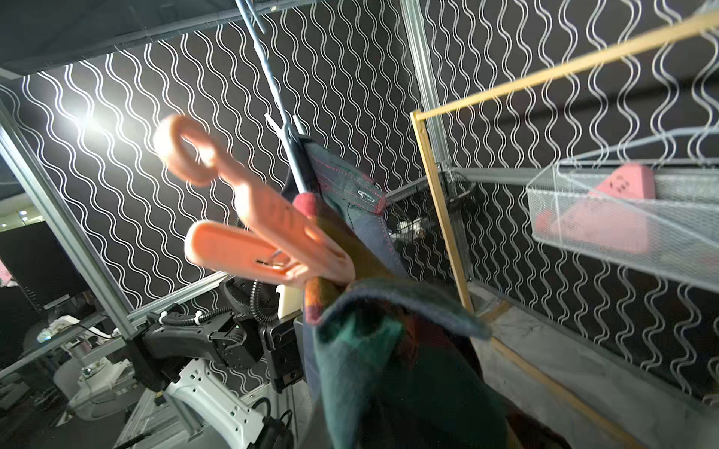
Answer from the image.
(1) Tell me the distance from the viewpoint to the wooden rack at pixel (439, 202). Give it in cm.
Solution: 64.2
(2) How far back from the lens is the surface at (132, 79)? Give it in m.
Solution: 0.578
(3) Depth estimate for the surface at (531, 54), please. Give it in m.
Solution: 0.522
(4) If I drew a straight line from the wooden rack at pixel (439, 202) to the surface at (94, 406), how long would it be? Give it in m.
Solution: 1.621
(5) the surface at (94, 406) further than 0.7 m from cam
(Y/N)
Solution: Y.
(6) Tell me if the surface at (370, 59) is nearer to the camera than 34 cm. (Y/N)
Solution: N.
